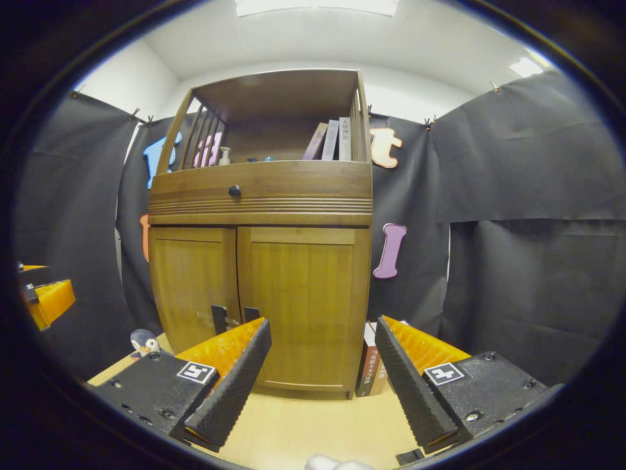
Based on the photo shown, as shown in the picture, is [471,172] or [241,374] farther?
[471,172]

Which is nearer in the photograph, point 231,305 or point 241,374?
point 241,374

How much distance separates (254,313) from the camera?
396 millimetres

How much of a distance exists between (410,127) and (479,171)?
57.6cm

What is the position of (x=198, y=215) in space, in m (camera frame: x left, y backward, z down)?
(0.261, -0.422, -0.051)

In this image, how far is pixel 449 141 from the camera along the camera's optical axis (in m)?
0.863

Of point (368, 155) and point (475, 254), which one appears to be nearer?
point (368, 155)

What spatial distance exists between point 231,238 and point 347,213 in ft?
0.834

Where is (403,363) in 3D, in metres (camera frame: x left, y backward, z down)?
(-0.046, -0.081, 0.075)

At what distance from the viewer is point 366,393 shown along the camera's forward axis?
459 mm

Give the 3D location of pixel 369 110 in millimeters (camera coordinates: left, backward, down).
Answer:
(-327, -1013, -856)

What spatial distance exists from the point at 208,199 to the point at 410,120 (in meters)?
1.283

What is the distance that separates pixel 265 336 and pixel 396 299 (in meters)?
0.999

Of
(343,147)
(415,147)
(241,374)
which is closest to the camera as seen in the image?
(241,374)

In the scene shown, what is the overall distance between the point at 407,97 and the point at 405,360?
1.620 m

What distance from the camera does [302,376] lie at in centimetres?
43.2

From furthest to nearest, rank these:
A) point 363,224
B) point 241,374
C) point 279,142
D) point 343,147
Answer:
point 279,142 > point 343,147 > point 363,224 > point 241,374

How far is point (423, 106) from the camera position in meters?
1.033

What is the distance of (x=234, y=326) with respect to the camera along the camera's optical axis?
43.4 cm

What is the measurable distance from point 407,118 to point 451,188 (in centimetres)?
60.4

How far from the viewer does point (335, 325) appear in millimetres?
417

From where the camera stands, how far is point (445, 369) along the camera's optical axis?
0.060m

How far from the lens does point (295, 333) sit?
1.393 feet
